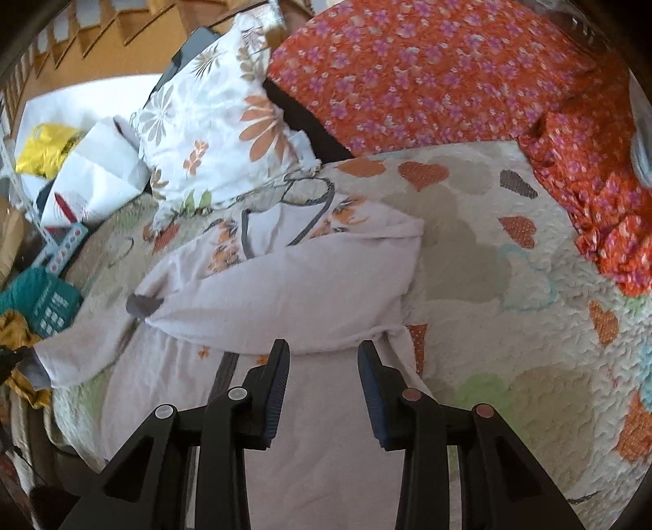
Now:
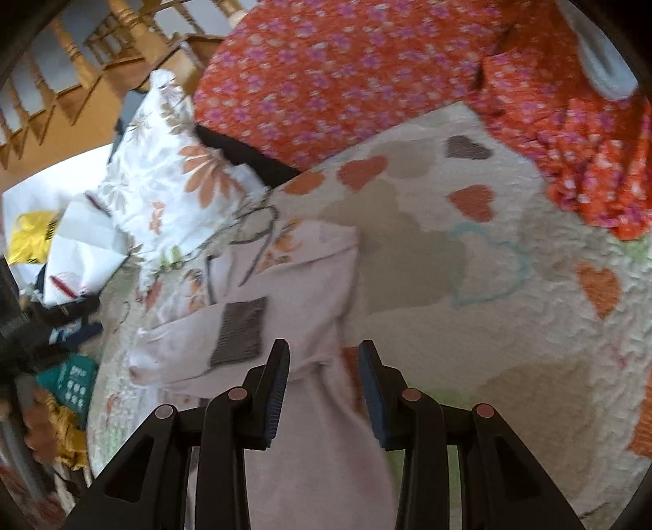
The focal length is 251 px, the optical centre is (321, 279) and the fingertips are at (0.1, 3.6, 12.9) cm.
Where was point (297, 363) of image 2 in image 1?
[360, 330]
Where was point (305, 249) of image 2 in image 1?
[368, 226]
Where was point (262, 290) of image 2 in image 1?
[316, 254]
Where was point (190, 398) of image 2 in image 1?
[207, 351]
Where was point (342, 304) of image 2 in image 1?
[406, 284]
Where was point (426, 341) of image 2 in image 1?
[476, 331]
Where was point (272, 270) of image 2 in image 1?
[330, 238]
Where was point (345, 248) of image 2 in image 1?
[412, 235]
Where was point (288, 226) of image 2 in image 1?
[349, 201]
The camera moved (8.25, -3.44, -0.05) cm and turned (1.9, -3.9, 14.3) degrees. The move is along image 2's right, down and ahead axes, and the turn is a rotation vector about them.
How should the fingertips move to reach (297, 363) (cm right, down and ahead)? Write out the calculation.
In image 1: (360, 330)
Lens distortion: small
Corrected for the turn = (360, 330) rotated by (-1.9, 3.9, -14.3) degrees = (391, 326)
Disparity in x = 391 - 297 = 94 px
Pixels from centre = 391 - 321 = 70 px
Depth = (focal length * move right - pixels from centre * move ahead) / disparity = (251 * 8.25 - 70 * (-0.05)) / 94 = (2070.75 - (-3.5)) / 94 = 2074.25 / 94 = 22.1 cm
Right of the camera ~ -2.2 cm
Down from the camera ~ 7.7 cm
From the fingertips = (right, down, depth) - fingertips = (-2.2, 7.7, 22.1) - (0.1, 3.6, 12.9) = (-2.3, 4.1, 9.2) cm
Is that point where the fingertips would close? no
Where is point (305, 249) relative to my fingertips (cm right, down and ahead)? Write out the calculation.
In image 1: (368, 226)
Lens distortion: small
Corrected for the turn = (368, 226) rotated by (-1.9, 3.9, -14.3) degrees = (372, 222)
Disparity in x = 372 - 305 = 67 px
Pixels from centre = 372 - 321 = 51 px
Depth = (focal length * move right - pixels from centre * move ahead) / disparity = (251 * 8.25 - 51 * (-0.05)) / 67 = (2070.75 - (-2.55)) / 67 = 2073.3 / 67 = 30.9 cm
Right of the camera = (x - centre x) * depth / focal length = (305 - 321) * 30.9 / 251 = -2.0 cm
Down from the camera = (y - centre y) * depth / focal length = (249 - 279) * 30.9 / 251 = -3.7 cm
From the fingertips = (right, down, depth) - fingertips = (-2.0, -3.7, 30.9) - (0.1, 3.6, 12.9) = (-2.1, -7.3, 18.0) cm
Is that point where the fingertips would close? no
